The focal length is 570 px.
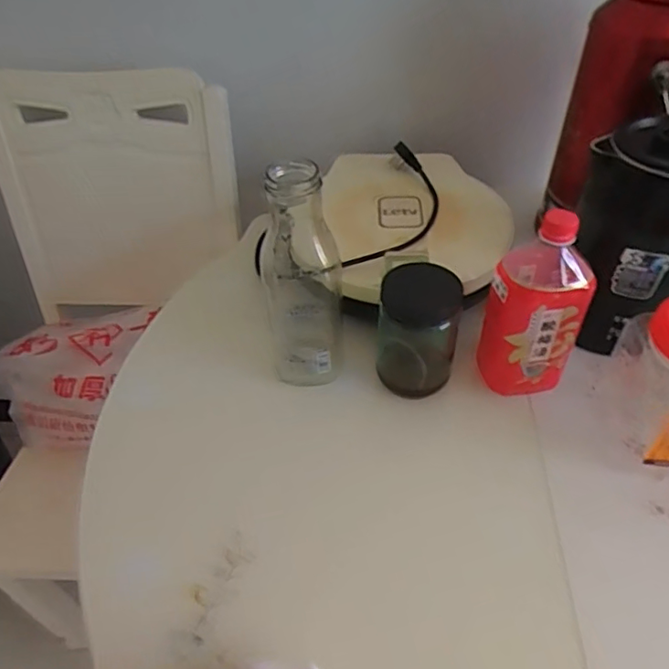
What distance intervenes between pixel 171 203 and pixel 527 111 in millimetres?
668

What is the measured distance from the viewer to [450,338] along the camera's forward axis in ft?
2.004

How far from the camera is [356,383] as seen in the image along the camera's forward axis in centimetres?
67.4

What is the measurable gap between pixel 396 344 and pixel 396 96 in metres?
0.455

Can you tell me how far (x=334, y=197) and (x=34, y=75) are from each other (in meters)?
0.543

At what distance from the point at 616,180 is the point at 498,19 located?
33.2 cm

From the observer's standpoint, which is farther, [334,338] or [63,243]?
[63,243]

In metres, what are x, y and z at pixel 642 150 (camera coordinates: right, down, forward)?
(0.311, -0.186, 0.573)

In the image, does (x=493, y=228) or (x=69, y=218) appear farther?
(x=69, y=218)

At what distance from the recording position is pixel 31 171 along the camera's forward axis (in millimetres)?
1013

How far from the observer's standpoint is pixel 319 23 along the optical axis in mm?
624

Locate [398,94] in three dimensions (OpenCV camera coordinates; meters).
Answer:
(0.099, -0.375, 0.886)

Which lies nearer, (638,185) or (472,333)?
(638,185)

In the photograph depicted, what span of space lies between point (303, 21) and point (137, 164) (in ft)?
1.510

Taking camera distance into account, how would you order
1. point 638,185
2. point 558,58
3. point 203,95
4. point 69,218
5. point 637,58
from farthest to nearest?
1. point 69,218
2. point 558,58
3. point 203,95
4. point 637,58
5. point 638,185

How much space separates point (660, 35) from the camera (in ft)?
2.079

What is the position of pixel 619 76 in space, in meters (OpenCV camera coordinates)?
(0.347, -0.315, 0.691)

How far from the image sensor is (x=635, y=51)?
65.6cm

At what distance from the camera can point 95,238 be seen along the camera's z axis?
113.6 cm

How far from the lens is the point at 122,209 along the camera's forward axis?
1.073 m

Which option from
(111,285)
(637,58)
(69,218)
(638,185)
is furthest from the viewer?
(111,285)

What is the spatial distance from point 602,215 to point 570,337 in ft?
0.470

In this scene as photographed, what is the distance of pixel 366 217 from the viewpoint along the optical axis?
0.741m
